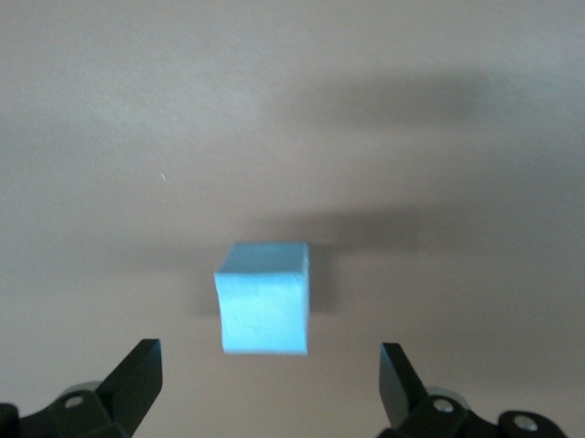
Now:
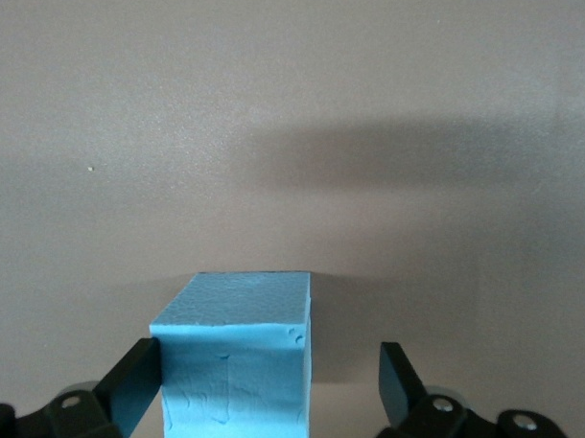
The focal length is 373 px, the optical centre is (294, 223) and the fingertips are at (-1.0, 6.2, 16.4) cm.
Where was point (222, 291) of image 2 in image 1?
[252, 254]
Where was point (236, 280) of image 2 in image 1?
[259, 247]
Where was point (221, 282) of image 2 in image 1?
[250, 248]
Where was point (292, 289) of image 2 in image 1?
[297, 254]
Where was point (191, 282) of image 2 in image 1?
[230, 248]
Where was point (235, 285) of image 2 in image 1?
[259, 251]
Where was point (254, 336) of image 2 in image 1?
[274, 280]
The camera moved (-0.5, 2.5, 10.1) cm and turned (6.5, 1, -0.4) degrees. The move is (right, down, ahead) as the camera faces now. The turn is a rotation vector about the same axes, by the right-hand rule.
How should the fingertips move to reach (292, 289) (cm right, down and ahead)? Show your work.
Same point in image 1: (297, 254)
Lens distortion: small
With the camera's turn undone = (297, 254) rotated by (-6.5, -1, 0.4) degrees = (290, 297)
Parallax in y = 297 − 289 = 8 px, too small to triangulate
Depth by eye ≈ 16.2 cm
Right of the camera = (x − centre x) × depth ÷ focal length = (292 − 294) × 16.2 ÷ 373 = -0.1 cm
Down from the camera = (y − centre y) × depth ÷ focal length = (289 − 223) × 16.2 ÷ 373 = 2.9 cm
From the fingertips = (right, down, depth) − fingertips = (-0.1, 2.9, 16.2) − (-1.0, 6.2, 16.4) = (0.9, -3.3, -0.2) cm
Would the fingertips close on that exact spot? no
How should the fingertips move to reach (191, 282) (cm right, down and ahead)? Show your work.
Same point in image 1: (230, 248)
Lens distortion: small
With the camera's turn undone = (230, 248) rotated by (-6.5, -1, 0.4) degrees = (222, 291)
Parallax in x = 222 − 191 = 31 px
Pixels from centre = 222 − 294 = -72 px
Depth = (focal length × move right − pixels from centre × move ahead) ÷ parallax = (373 × (-0.5) − (-72) × 10.1) ÷ 31 = (-186.5 − (-727.2)) ÷ 31 = 540.7 ÷ 31 = 17.4 cm
Right of the camera = (x − centre x) × depth ÷ focal length = (191 − 294) × 17.4 ÷ 373 = -4.8 cm
Down from the camera = (y − centre y) × depth ÷ focal length = (282 − 223) × 17.4 ÷ 373 = 2.8 cm
From the fingertips = (right, down, depth) − fingertips = (-4.8, 2.8, 17.4) − (-1.0, 6.2, 16.4) = (-3.8, -3.4, 1.0) cm
Would the fingertips close on that exact spot? no
